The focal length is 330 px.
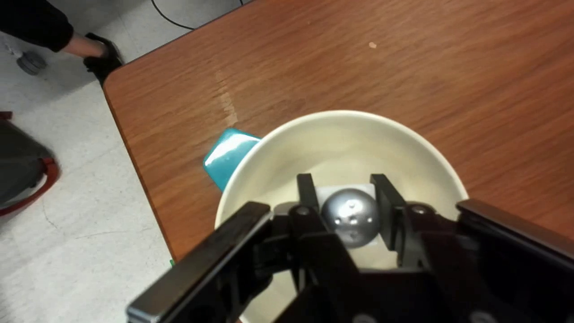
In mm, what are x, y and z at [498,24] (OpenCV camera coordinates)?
(150, -98, 233)

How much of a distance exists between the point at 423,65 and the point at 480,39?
4.5 centimetres

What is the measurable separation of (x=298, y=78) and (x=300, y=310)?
0.183 m

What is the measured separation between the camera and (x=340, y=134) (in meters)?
0.185

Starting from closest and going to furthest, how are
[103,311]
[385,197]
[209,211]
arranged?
1. [385,197]
2. [209,211]
3. [103,311]

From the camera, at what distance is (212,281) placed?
0.085m

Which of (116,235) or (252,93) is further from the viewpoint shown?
(116,235)

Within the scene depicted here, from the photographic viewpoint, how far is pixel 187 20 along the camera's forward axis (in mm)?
1014

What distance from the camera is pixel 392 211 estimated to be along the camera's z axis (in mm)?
127

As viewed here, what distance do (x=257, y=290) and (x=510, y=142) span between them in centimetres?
20.7

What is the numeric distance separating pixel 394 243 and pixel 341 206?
0.036 m

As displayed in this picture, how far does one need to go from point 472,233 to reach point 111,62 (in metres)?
1.125

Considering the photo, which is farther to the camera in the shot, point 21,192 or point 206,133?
point 21,192

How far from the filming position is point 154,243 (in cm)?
96.4

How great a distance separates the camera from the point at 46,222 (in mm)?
992

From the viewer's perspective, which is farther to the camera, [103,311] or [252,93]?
[103,311]

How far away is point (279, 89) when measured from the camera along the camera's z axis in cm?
23.7

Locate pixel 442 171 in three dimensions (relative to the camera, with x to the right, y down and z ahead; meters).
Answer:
(0.073, 0.004, 0.153)

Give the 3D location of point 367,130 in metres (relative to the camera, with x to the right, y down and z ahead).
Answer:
(0.043, -0.017, 0.174)

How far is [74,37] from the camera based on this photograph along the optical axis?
909 millimetres

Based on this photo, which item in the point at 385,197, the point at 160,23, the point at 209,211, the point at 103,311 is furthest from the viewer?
the point at 160,23

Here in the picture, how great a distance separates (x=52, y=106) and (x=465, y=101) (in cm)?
118.8

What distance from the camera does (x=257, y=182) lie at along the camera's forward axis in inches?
7.15
